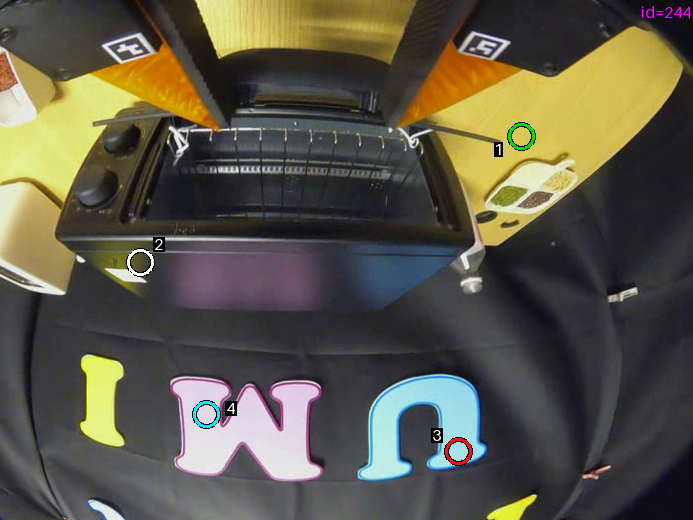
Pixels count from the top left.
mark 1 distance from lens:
0.35 metres
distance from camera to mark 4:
0.60 metres
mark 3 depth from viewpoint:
0.60 metres
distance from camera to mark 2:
0.21 metres
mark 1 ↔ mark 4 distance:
0.86 metres
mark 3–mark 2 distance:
0.81 metres
